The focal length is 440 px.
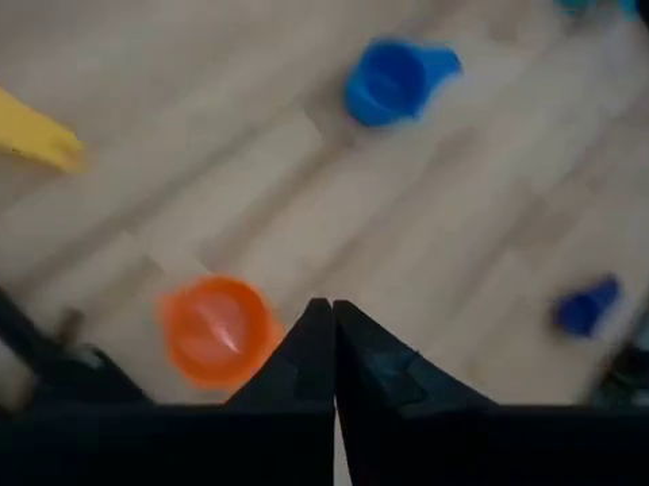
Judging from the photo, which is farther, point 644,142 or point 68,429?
point 644,142

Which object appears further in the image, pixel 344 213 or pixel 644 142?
pixel 644 142

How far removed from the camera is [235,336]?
1.155ft

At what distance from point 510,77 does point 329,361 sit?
1.914ft

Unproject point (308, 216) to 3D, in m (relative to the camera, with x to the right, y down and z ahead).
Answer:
(-0.016, -0.026, 0.431)

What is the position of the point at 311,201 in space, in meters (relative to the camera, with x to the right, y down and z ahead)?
(-0.014, -0.041, 0.434)

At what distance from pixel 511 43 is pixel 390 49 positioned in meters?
0.217

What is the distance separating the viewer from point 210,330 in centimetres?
34.5

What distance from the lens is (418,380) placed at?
0.067 meters

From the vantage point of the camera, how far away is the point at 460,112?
1.707 ft

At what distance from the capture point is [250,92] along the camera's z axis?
0.424m

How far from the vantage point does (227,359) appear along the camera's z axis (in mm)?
341

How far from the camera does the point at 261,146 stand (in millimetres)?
422

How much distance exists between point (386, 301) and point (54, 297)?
0.303 metres

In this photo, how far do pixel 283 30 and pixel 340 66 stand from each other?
0.227ft

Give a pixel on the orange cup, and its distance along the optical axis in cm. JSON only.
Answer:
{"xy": [215, 328], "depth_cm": 34.7}

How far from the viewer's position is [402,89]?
0.469 m

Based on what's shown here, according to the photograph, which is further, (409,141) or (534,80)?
(534,80)
